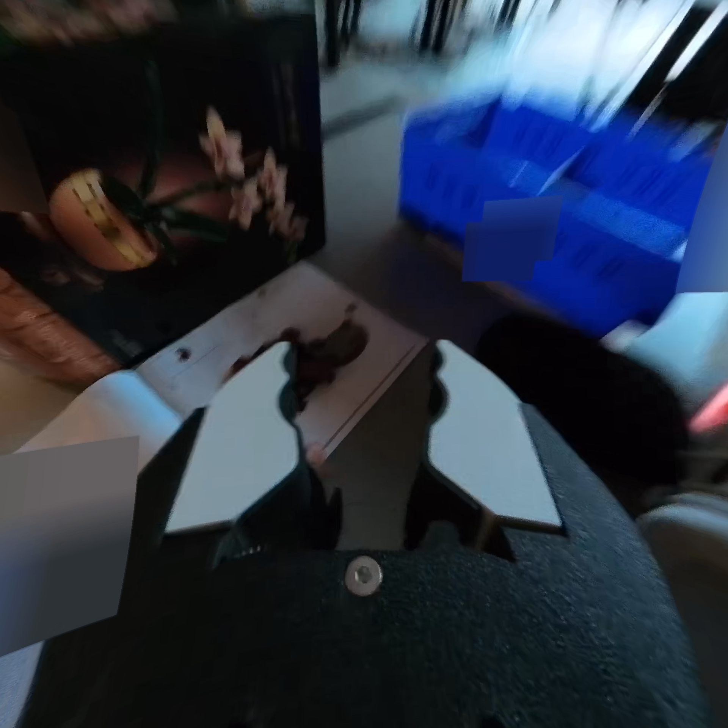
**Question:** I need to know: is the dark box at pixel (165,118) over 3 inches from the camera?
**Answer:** yes

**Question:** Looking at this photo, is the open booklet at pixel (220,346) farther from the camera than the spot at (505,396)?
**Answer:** yes

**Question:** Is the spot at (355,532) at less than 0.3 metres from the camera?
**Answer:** yes

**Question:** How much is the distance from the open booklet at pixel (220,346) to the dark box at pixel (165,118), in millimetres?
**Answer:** 165 millimetres

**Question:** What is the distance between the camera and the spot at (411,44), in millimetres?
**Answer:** 2751 millimetres

